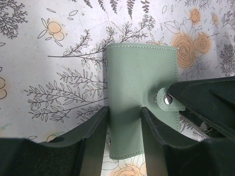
[INFO] camera depth of the spot at <71, 58>: 14.1 centimetres
[INFO] closer: the spot at <221, 73> or the spot at <21, 63>: the spot at <21, 63>
[INFO] closer: the spot at <153, 145> or the card holder @ <141, 70>: the spot at <153, 145>
[INFO] the spot at <177, 118> range from camera: 16.6 centimetres
[INFO] estimated 3D distance, the spot at <153, 145> to the spot at <221, 73>: 21.4 centimetres
[INFO] depth at the spot at <115, 147>: 14.4 centimetres
